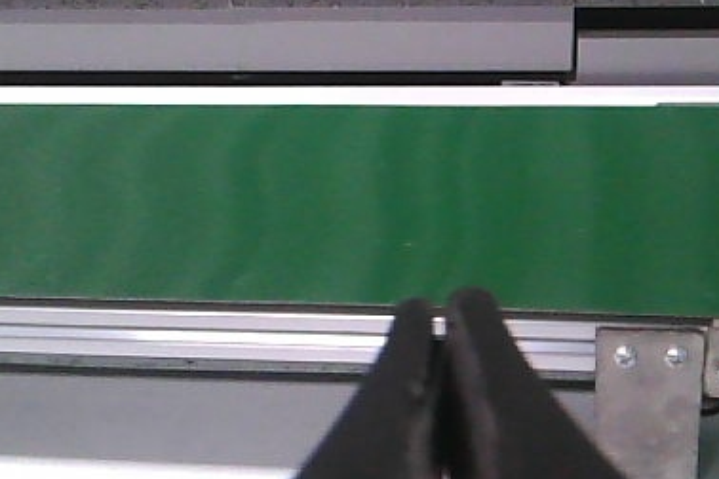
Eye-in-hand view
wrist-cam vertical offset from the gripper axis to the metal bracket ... Down by 119 mm
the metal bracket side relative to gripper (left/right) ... Right
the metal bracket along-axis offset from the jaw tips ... 147 mm
